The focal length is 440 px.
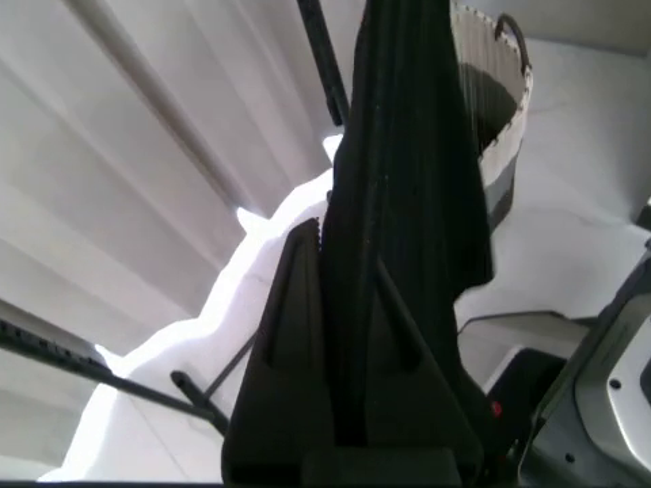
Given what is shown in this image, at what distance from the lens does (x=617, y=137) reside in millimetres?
1340

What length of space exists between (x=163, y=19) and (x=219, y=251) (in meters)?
0.65

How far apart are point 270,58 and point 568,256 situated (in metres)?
0.91

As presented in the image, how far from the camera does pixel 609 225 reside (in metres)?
1.21

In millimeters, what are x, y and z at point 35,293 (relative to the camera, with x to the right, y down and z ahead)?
(-664, 114, 954)

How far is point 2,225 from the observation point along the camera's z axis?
814 mm

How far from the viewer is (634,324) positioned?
1.181 feet

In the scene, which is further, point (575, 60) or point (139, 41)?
point (575, 60)

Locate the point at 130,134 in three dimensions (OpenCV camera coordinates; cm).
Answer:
(-42.7, -24.0, 93.5)

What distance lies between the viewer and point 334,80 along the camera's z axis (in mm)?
883

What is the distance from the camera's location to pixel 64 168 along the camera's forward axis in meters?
0.85

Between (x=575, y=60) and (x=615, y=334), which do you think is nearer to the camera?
(x=615, y=334)

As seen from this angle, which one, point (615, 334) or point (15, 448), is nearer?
point (615, 334)

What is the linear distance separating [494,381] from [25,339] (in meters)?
0.79

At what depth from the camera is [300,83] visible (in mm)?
1204

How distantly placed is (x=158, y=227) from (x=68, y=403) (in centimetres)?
56.6

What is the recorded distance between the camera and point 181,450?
1.14 metres

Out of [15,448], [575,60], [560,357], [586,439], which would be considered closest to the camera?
[586,439]

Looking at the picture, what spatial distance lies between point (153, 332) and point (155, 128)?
0.61 metres

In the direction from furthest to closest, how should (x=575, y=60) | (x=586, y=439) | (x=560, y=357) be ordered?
(x=575, y=60), (x=560, y=357), (x=586, y=439)

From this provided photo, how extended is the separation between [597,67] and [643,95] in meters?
0.17

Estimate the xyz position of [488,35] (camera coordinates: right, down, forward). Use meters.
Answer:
(0.360, -0.463, 1.015)

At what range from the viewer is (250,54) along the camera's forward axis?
1039 millimetres
